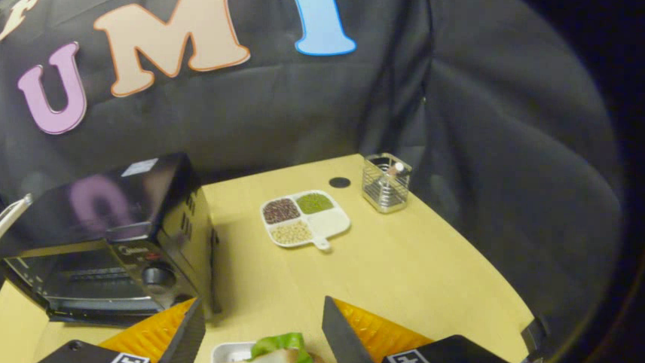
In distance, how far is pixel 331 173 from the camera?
0.669 metres

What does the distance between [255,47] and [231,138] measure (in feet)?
0.984

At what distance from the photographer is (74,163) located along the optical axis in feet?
1.553

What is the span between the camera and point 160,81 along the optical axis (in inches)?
19.14

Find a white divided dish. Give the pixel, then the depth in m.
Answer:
[306,219], 0.471 m

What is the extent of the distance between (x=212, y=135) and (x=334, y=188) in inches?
14.27

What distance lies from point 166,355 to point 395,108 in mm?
852

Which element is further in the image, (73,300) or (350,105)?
(350,105)

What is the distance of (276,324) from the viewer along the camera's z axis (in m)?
0.278

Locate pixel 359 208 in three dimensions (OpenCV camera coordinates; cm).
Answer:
(7.9, 6.3, 52.1)

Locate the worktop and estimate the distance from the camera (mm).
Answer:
[420,270], 364 mm

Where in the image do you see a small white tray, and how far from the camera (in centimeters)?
(226, 354), 21.8 centimeters

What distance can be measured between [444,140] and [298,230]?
2.099 feet

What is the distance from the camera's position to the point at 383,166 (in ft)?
1.861

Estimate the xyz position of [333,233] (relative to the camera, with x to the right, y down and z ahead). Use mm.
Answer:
(22, 105, 436)

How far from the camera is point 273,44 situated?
54.1 cm

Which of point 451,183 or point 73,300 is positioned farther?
point 451,183

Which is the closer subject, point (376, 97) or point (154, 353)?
point (154, 353)

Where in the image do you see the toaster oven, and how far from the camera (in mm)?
(111, 241), 159 mm

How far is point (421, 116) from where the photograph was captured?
81.8 centimetres

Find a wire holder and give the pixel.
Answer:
[385,182]

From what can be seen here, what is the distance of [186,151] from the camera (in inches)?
24.06
